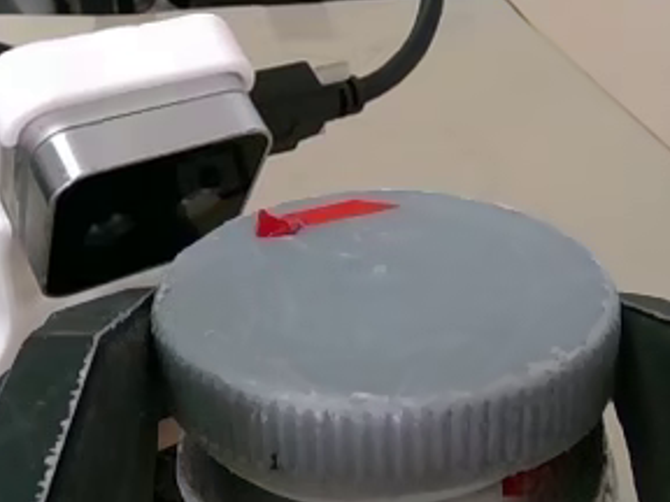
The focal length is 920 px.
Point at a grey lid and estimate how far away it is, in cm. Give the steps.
Location: (401, 354)
Endpoints: (159, 347), (615, 347)
Span in pixels = 615 − 159 = 456 px
True span ≈ 4.4 cm
Depth = focal length × true span ÷ span in pixels = 920 × 4.4 ÷ 456 = 8.9 cm
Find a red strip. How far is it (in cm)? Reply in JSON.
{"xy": [354, 208], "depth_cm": 12.1}
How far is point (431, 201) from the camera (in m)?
0.121
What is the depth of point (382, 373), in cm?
8.3
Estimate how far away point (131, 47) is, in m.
0.152
